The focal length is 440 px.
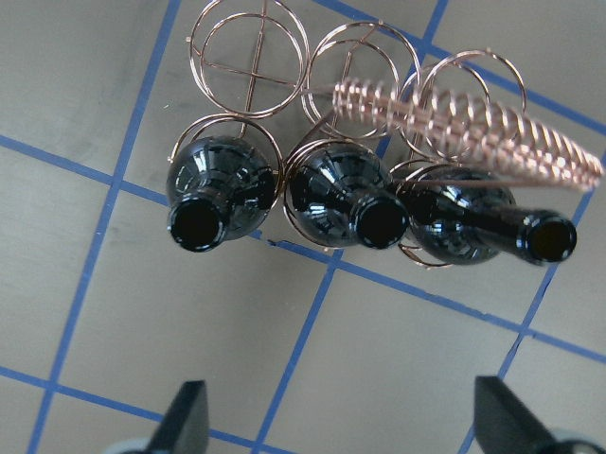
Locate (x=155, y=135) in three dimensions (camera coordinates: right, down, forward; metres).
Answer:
(-0.151, -0.088, 0.433)

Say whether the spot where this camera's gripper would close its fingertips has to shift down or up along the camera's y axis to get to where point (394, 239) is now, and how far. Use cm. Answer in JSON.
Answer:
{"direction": "up", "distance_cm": 5.3}

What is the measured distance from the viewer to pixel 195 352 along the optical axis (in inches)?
18.96

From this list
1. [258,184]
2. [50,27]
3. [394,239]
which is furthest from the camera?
[50,27]

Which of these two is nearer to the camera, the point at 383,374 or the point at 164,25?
the point at 164,25

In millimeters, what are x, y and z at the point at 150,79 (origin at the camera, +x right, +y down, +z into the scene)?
(-153, -140, 422)

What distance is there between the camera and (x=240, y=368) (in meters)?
0.489

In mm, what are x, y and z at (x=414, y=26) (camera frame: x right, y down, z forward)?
(104, -195, 431)

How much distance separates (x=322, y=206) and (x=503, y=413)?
16.9cm

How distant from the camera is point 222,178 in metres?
0.259

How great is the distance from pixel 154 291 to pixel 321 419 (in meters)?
0.241

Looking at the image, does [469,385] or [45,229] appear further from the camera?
[469,385]

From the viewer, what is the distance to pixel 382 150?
45.3cm

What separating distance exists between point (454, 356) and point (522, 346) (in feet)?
0.270

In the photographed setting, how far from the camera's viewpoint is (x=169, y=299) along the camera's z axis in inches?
18.41

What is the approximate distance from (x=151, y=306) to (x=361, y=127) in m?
0.292

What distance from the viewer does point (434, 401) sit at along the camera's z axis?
0.517m

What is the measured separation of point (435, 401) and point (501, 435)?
429mm

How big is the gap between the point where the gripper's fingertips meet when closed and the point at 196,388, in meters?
0.052

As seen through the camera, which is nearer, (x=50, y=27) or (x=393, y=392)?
(x=50, y=27)

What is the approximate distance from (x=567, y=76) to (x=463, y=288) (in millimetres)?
248

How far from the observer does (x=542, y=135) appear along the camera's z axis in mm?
133

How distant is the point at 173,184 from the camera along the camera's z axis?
0.920ft

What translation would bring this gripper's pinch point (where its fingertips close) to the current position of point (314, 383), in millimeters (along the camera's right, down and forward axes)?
(-4, 122, 340)

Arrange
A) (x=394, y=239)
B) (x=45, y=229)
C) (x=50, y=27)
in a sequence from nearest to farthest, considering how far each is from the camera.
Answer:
(x=394, y=239), (x=50, y=27), (x=45, y=229)

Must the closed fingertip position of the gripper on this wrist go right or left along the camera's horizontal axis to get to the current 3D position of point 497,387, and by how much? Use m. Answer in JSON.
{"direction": "right", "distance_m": 0.047}

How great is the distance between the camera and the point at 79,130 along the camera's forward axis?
42.7cm
